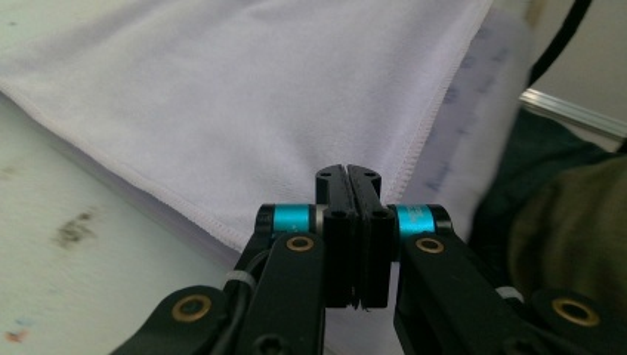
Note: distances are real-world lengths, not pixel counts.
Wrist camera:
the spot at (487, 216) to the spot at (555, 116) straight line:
105.5 cm
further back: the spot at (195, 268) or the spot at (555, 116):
the spot at (555, 116)
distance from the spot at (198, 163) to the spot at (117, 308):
9.1 cm
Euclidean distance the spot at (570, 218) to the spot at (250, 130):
25.9 cm
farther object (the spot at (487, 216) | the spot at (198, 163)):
the spot at (487, 216)
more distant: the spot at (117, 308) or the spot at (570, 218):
the spot at (570, 218)
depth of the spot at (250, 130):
21.5 cm
